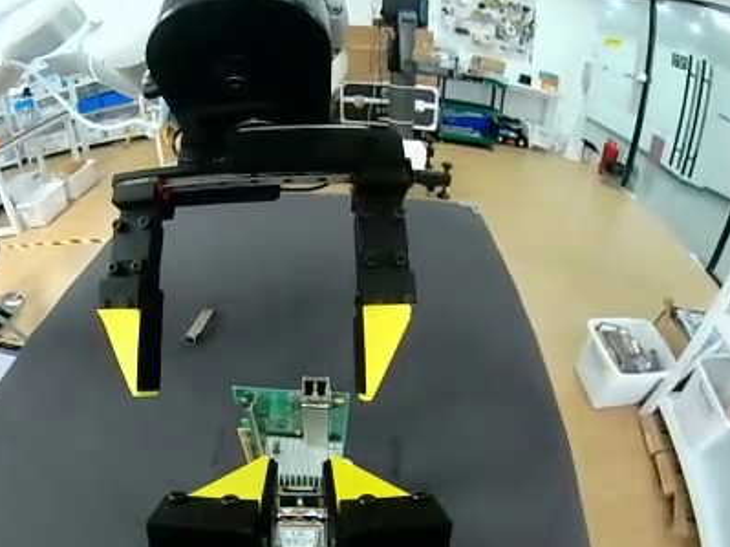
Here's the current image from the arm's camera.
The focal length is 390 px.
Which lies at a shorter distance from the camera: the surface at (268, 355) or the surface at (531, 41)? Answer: surface at (268, 355)
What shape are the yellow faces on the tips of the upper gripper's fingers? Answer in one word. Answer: Triangular
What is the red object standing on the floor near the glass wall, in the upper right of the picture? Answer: A fire extinguisher
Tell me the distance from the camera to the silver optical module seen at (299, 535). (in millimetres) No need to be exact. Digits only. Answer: 91
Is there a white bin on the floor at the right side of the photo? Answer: Yes, a white bin with items inside sits on the floor at the right.
